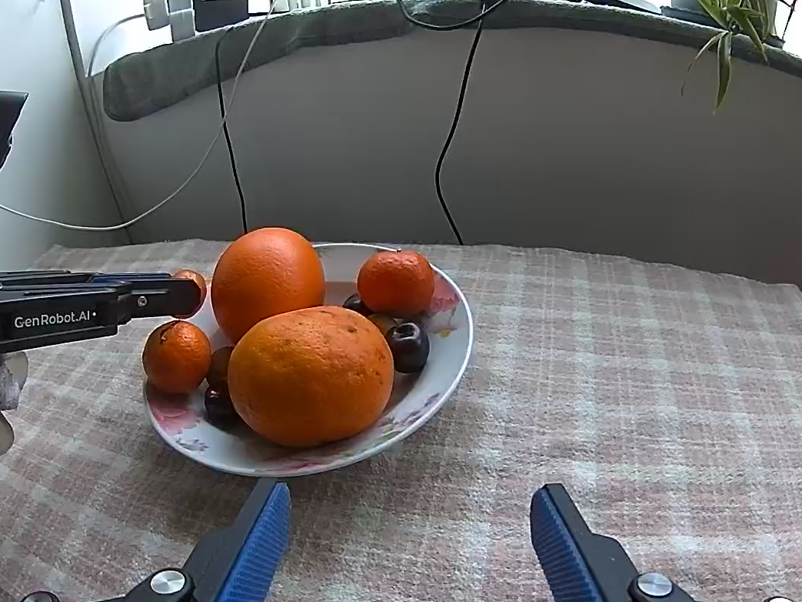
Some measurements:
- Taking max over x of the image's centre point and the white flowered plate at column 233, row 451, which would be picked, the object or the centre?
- The centre
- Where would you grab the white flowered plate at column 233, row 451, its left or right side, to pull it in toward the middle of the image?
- Right
